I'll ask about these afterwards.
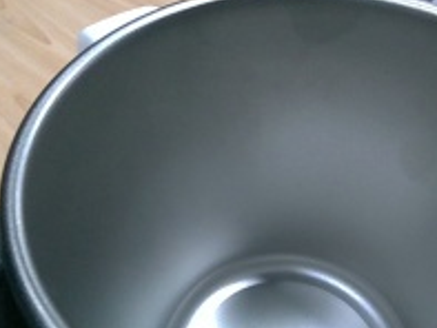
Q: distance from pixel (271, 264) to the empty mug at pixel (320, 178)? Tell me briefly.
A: About 30mm, straight-line.
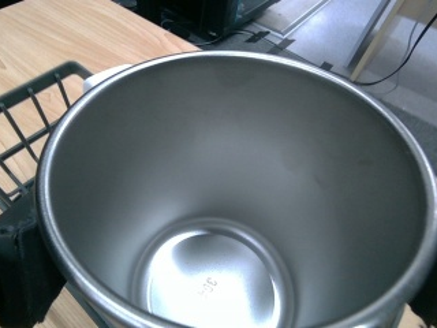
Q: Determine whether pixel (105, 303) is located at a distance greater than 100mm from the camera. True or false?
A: false
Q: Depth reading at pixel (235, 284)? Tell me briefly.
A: Approximately 116mm.
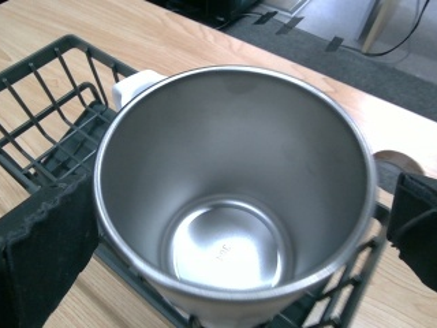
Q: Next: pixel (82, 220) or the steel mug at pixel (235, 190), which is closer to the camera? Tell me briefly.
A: It looks like pixel (82, 220) is nearer.
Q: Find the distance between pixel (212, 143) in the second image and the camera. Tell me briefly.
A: Estimated at 116mm.
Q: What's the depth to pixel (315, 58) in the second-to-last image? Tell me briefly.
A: Roughly 1534mm.
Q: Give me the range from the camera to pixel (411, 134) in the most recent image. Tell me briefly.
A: 291mm from the camera.
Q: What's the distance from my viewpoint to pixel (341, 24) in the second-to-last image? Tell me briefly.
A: Its depth is about 1761mm.
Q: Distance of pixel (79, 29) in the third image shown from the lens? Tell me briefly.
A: 389mm, roughly.
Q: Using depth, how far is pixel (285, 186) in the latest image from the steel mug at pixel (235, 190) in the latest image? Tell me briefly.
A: Somewhere around 25mm.
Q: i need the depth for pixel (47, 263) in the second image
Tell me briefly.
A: Maybe 67mm.
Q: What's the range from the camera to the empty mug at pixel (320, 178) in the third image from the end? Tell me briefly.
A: 126mm, roughly.
